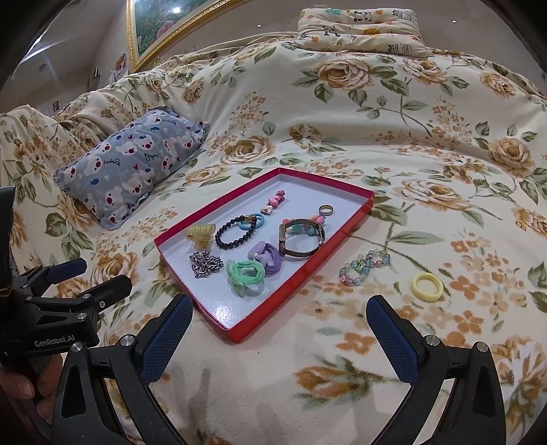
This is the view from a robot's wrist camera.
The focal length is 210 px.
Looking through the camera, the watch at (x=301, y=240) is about 281 mm away.
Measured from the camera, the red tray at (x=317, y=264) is 231 mm away.
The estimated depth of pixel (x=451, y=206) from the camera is 270 mm.
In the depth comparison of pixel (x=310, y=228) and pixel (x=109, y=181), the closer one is pixel (x=310, y=228).
